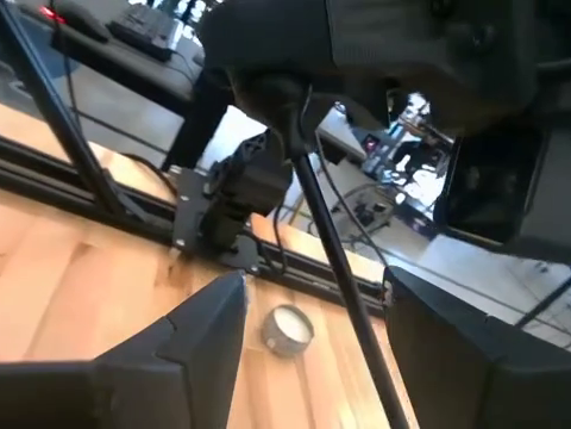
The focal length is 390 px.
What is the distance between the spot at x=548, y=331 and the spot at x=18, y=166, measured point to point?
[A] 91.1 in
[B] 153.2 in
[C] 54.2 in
[B] 153.2 in
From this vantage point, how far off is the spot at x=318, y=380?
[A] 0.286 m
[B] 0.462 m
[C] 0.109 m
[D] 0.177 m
[B] 0.462 m
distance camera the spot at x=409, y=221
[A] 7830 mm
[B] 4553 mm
[B] 4553 mm
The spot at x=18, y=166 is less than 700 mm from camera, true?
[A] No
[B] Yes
[B] Yes
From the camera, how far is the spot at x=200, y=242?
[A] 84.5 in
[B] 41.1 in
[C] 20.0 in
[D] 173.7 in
[C] 20.0 in
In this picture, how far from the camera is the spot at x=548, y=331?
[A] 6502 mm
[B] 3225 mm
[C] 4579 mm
[B] 3225 mm
